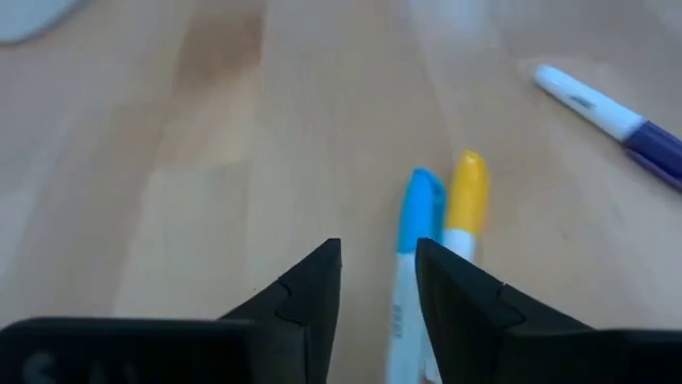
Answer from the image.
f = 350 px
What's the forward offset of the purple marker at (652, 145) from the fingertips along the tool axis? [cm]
4.7 cm.

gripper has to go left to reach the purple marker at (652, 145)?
No.

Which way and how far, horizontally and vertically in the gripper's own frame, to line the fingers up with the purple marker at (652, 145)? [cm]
12.0 cm to the right, 2.6 cm up.

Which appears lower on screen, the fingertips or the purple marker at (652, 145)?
The fingertips.

